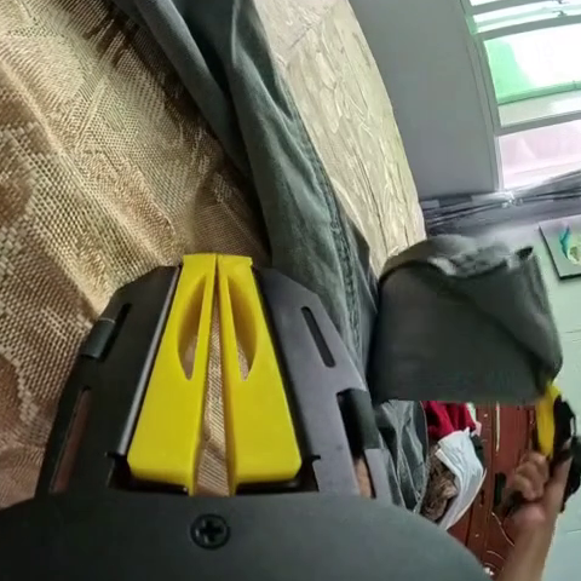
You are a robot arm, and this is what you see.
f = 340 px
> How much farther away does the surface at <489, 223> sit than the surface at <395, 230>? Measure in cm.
186.9 cm more distance.
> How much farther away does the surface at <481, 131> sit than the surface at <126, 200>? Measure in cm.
210.3 cm more distance.
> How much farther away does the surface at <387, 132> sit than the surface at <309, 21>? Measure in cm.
67.0 cm more distance.
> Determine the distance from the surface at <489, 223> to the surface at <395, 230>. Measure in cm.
Around 241.7 cm.
